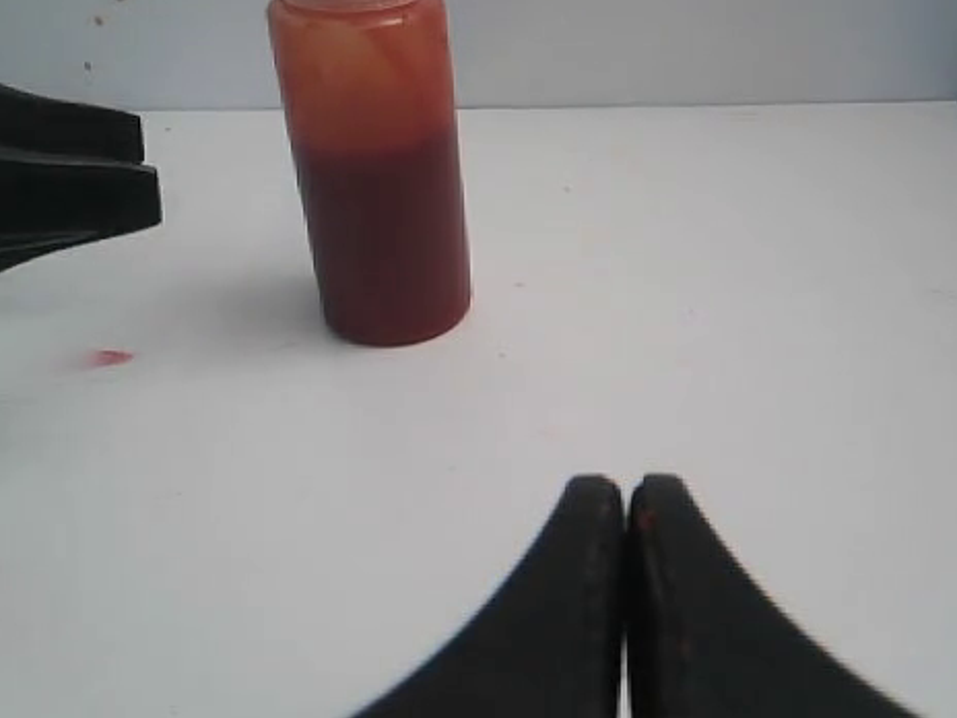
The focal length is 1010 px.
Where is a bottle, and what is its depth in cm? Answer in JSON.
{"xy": [374, 174], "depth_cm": 44.3}
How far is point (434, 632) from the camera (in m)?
0.330
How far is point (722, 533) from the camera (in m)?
0.367
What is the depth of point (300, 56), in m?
0.420
